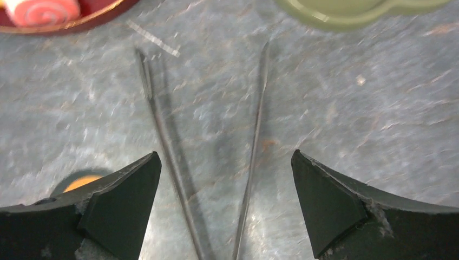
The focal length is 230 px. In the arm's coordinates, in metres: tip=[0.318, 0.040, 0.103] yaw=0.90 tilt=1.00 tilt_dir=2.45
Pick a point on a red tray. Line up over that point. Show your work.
Red tray: pixel (100, 11)
Spot straight below the gripper: (224, 157)
Offset right in the picture ≈ -0.122 m
Offset up in the picture ≈ 0.142 m
Picture right, in the arm's axes = (cos(yaw), sin(yaw)) = (cos(0.90), sin(0.90)) = (0.622, 0.783)
Picture up, in the arm's axes = (-sin(yaw), cos(yaw)) = (-0.783, 0.622)
Move = offset right * picture right + offset up * picture up = -0.122 * (0.622, 0.783) + 0.142 * (-0.783, 0.622) = (-0.187, -0.007) m
Target = tip + move = (0.318, 0.040) + (-0.187, -0.007) = (0.131, 0.033) m
Distance to move = sqrt((-0.187)^2 + (-0.007)^2) = 0.187 m
Already lined up (within 0.02 m)? 0.187 >= 0.02, so no
